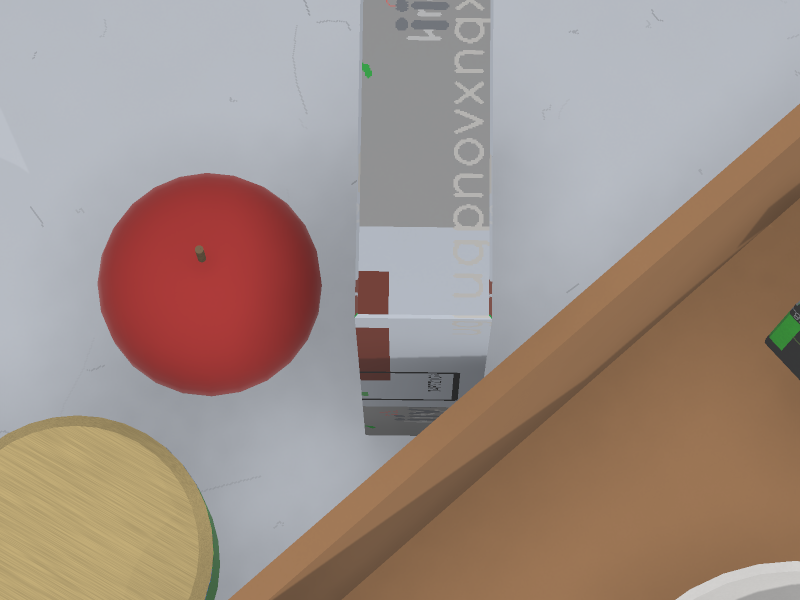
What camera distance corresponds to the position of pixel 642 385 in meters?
0.785

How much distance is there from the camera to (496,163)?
807mm

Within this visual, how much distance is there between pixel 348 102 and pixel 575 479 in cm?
14.6

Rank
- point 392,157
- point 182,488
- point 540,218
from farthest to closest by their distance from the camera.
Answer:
point 540,218, point 182,488, point 392,157

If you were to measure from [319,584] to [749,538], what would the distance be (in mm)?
151

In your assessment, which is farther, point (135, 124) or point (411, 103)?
point (135, 124)

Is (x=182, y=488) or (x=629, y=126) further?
(x=629, y=126)

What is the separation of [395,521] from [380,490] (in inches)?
2.17

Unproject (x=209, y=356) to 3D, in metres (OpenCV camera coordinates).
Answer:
(-0.057, 0.017, 0.738)

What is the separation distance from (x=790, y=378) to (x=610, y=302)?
134 mm

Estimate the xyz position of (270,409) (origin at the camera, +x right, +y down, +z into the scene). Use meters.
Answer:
(-0.041, 0.035, 0.787)

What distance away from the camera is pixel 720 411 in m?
0.783

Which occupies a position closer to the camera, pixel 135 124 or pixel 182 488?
pixel 182 488

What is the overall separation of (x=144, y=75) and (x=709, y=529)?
23.7cm

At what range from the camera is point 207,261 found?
733 millimetres

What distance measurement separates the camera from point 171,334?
0.735 metres

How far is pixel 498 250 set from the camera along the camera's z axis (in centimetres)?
79.9

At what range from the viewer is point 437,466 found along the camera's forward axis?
68.4cm

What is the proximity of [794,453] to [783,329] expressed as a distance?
0.158 feet

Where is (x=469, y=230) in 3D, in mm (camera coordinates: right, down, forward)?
(18, -18, 633)

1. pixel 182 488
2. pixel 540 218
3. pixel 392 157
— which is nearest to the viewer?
pixel 392 157

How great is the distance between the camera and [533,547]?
773mm

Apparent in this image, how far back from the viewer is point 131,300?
0.739 m
